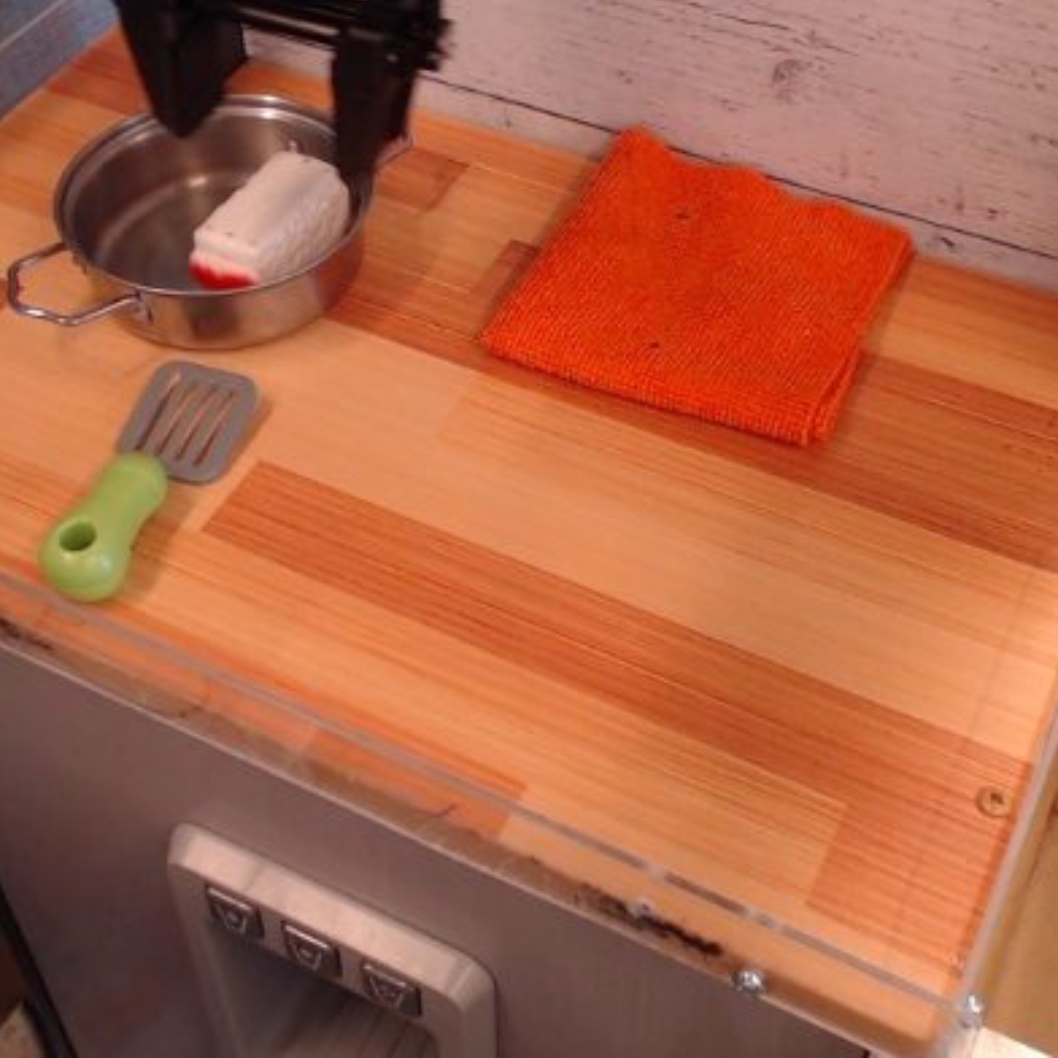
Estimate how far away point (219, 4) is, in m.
0.437
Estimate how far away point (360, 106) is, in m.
0.431
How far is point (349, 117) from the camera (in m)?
0.435
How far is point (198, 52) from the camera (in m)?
0.460
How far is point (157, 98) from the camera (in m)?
0.456
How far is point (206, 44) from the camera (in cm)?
46.3
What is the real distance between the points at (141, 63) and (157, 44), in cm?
1.0
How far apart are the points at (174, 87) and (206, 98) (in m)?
0.021
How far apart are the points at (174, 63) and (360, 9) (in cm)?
5.7
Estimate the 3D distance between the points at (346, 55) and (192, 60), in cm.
6.0
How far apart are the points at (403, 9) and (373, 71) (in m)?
0.017
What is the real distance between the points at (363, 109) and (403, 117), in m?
0.029
